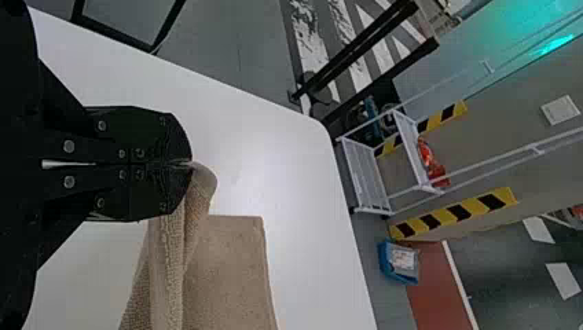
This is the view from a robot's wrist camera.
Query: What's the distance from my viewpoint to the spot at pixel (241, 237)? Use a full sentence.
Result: The distance from the camera to the spot at pixel (241, 237) is 14.4 in.
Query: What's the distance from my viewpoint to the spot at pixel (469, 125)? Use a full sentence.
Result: The distance from the camera to the spot at pixel (469, 125) is 73.8 in.
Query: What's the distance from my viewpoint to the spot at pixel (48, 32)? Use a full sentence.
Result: The distance from the camera to the spot at pixel (48, 32) is 12.9 in.
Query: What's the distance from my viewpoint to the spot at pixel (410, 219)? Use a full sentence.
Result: The distance from the camera to the spot at pixel (410, 219) is 79.9 in.
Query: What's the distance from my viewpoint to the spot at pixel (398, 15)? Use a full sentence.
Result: The distance from the camera to the spot at pixel (398, 15) is 72.5 in.
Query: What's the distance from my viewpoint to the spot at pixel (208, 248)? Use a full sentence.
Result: The distance from the camera to the spot at pixel (208, 248) is 13.2 in.
